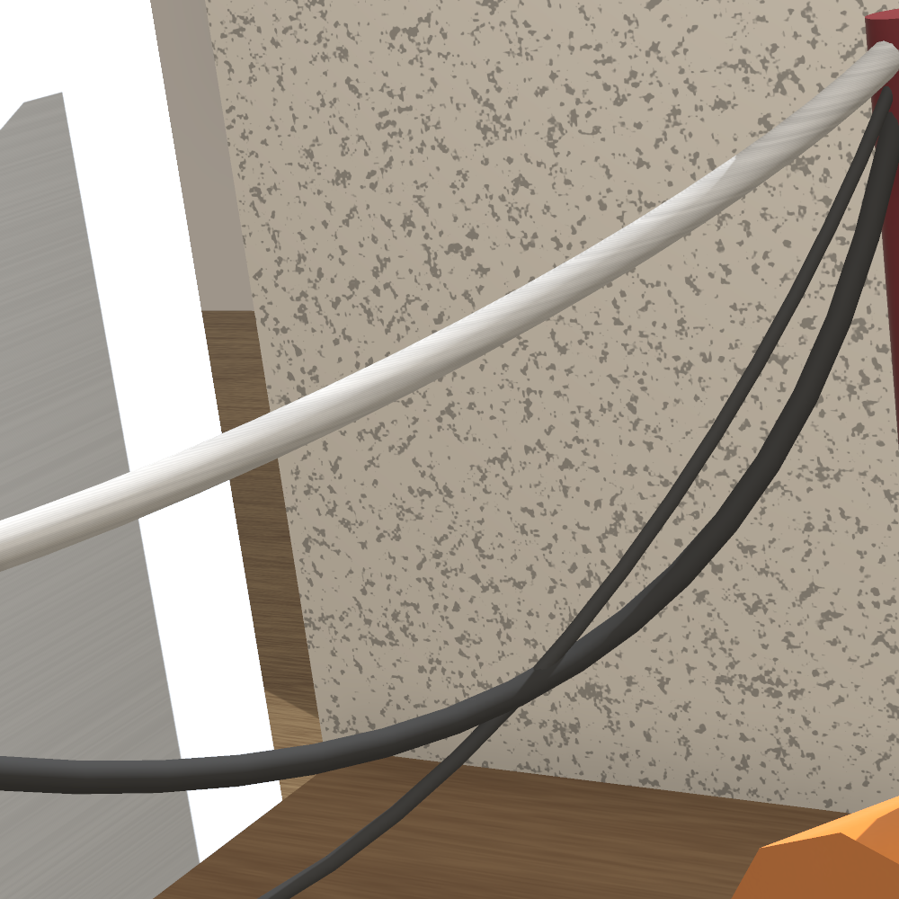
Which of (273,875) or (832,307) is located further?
(273,875)

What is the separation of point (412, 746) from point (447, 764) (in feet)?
0.040

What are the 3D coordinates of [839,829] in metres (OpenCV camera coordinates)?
(0.056, 0.055, 0.327)

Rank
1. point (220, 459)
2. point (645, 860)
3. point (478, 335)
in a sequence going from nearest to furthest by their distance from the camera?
1. point (220, 459)
2. point (478, 335)
3. point (645, 860)

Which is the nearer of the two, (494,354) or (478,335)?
(478,335)

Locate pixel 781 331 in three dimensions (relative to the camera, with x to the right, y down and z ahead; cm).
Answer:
(7.5, -2.7, 50.6)

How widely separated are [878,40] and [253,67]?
1.154ft

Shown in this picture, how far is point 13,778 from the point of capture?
1.282 ft

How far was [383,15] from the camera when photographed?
788mm

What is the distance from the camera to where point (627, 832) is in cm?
79.9

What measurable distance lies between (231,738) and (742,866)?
0.248 meters

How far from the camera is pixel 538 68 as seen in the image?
0.764m

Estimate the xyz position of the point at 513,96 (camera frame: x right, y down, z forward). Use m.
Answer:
(0.022, -0.121, 0.772)

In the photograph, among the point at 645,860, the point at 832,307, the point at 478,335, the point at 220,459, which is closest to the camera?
the point at 220,459

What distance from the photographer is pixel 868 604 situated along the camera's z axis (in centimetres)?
76.2

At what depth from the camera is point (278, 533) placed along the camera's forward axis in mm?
3985

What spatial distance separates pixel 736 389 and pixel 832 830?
7.30 inches

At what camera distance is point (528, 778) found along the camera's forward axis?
0.854 meters

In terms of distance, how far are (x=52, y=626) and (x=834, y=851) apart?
1.782 ft

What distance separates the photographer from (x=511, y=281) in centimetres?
79.5

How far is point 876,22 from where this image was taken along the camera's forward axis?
20.39 inches

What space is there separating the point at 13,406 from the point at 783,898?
1.694ft
